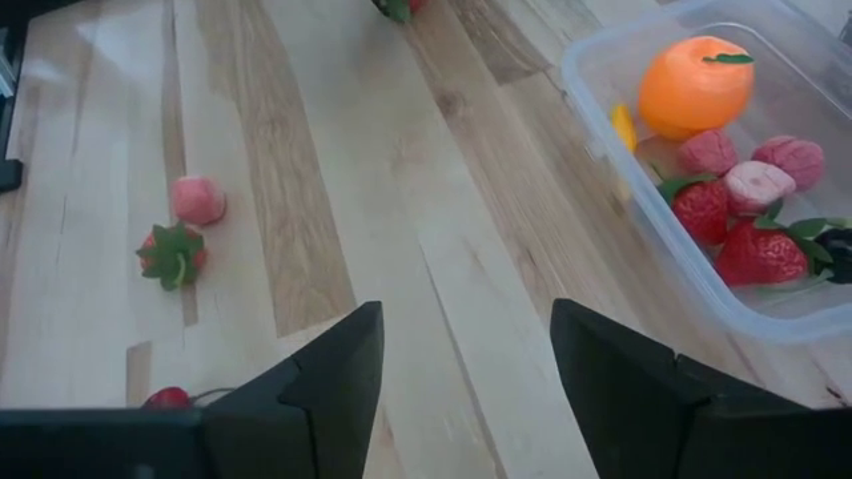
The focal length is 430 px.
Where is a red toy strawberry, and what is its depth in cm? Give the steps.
Pixel: (173, 253)
Edges: (147, 239), (199, 271)
Size in the image = √((199 - 147)² + (271 - 239)²) = 61 px
True size ≈ 3.2 cm
Distance = focal length × true size / size in the image = 430 × 3.2 / 61 = 22.6 cm
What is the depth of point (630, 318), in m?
0.214
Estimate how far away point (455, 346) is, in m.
0.219
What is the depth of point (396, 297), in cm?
23.6
